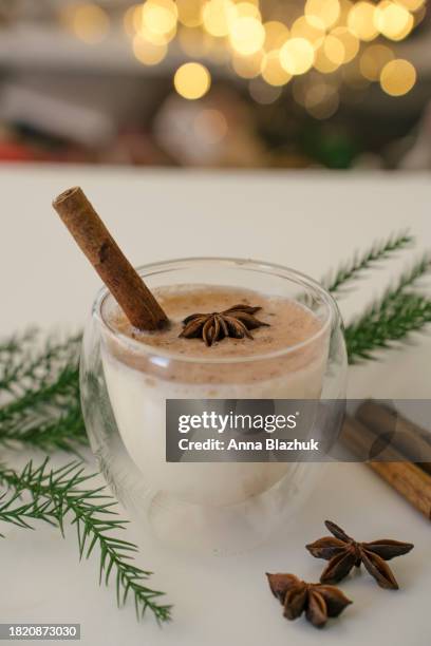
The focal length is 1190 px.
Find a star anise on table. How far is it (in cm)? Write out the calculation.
Location: (357, 555)
Endpoints: (306, 548), (409, 551)
Size in pixels = √((409 - 306)² + (551 - 548)²) = 103 px
Real size ≈ 3.2 cm
Distance = focal length × real size / size in pixels = 1190 × 3.2 / 103 = 37.0 cm
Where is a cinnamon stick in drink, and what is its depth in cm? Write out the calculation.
Location: (109, 261)
Endpoints: (62, 193), (156, 328)
Size in pixels = √((156 - 62)² + (328 - 193)²) = 165 px
Real size ≈ 5.5 cm
Distance = focal length × real size / size in pixels = 1190 × 5.5 / 165 = 39.7 cm
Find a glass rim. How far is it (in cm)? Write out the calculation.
Location: (227, 262)
Endpoints: (92, 315), (335, 302)
Size in pixels = √((335 - 92)² + (315 - 302)²) = 243 px
Real size ≈ 8.4 cm
Distance = focal length × real size / size in pixels = 1190 × 8.4 / 243 = 41.1 cm
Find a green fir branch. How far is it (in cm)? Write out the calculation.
Location: (366, 262)
Endpoints: (325, 287), (409, 234)
Size in pixels = √((409 - 325)² + (287 - 234)²) = 99 px
Real size ≈ 4.0 cm
Distance = focal length × real size / size in pixels = 1190 × 4.0 / 99 = 48.1 cm
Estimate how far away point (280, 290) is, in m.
0.418
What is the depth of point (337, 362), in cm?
40.0
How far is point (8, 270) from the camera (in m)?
0.570
